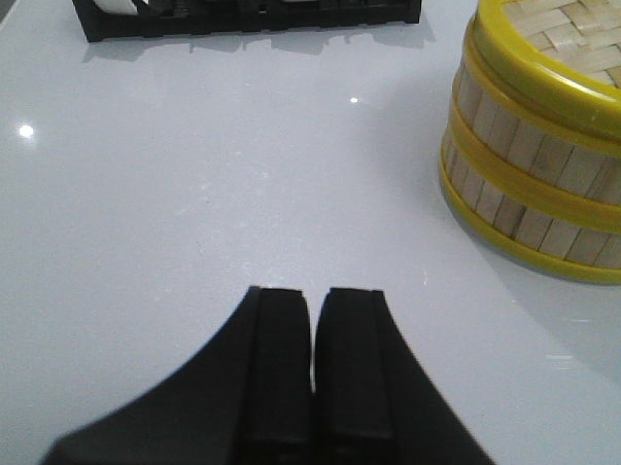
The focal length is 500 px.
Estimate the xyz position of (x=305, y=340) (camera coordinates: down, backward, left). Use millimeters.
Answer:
(20, -94, 1)

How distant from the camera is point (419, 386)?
8.3 centimetres

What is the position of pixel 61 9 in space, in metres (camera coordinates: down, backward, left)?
(-0.292, -0.658, 0.326)

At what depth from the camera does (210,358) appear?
84 millimetres

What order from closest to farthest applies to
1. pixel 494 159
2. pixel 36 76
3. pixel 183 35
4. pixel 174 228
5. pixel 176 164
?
pixel 494 159, pixel 174 228, pixel 176 164, pixel 36 76, pixel 183 35

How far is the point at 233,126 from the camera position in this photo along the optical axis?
0.493m

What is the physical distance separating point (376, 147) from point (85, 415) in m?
0.314

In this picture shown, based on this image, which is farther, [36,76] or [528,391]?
[36,76]

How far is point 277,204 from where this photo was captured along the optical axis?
423mm

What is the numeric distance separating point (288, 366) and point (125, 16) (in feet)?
2.017

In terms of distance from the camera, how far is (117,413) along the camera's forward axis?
70mm

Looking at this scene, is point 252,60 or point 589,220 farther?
point 252,60

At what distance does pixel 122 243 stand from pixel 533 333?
1.006ft

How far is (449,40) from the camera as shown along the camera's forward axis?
0.582 m

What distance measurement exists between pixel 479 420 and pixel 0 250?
0.364 metres

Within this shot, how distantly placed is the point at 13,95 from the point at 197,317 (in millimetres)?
363

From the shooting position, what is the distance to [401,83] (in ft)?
1.746

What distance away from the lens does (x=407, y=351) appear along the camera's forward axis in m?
0.093

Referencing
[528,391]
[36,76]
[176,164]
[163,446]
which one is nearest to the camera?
[163,446]

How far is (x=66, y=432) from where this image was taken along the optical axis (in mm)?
306

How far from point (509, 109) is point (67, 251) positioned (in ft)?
1.092

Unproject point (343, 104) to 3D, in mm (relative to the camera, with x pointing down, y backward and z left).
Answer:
(-132, -513, -34)

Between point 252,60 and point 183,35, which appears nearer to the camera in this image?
point 252,60
